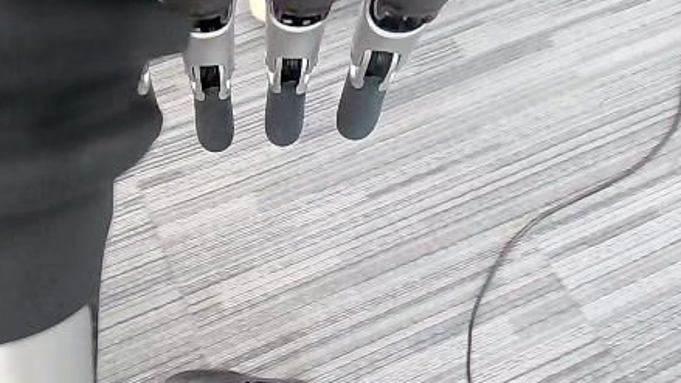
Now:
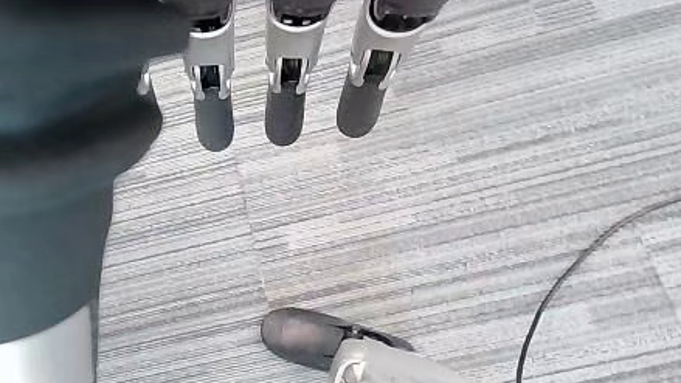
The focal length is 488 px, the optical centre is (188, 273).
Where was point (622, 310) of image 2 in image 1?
[537, 317]
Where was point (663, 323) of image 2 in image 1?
[573, 323]
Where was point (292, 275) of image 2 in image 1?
[231, 335]
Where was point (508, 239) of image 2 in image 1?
[427, 266]
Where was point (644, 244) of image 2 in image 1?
[542, 253]
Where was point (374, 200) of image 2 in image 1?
[299, 246]
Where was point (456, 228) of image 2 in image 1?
[379, 263]
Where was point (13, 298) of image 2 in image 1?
on the gripper
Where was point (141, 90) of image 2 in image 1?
on the gripper
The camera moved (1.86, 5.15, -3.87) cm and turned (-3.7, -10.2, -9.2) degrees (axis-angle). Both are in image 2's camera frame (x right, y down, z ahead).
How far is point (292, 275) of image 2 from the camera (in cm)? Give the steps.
Match in image 1: (231, 335)
Lens distortion: small
Corrected for the turn = (231, 335) rotated by (3.7, 10.2, 9.2) degrees = (312, 318)
Disparity in y = 318 - 275 = 43 px
Pixels from centre = 318 - 273 = 45 px
Depth = (focal length * move down - pixels from centre * move ahead) / disparity = (488 * 5.15 - 45 * (-3.87)) / 43 = (2513.2 - (-174.15)) / 43 = 2687.35 / 43 = 62.5 cm
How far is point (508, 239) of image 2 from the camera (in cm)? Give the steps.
Match in image 1: (427, 266)
Lens distortion: small
Corrected for the turn = (427, 266) rotated by (3.7, 10.2, 9.2) degrees = (547, 282)
Disparity in y = 282 - 239 = 43 px
Pixels from centre = 282 - 273 = 9 px
Depth = (focal length * move down - pixels from centre * move ahead) / disparity = (488 * 5.15 - 9 * (-3.87)) / 43 = (2513.2 - (-34.83)) / 43 = 2548.03 / 43 = 59.3 cm
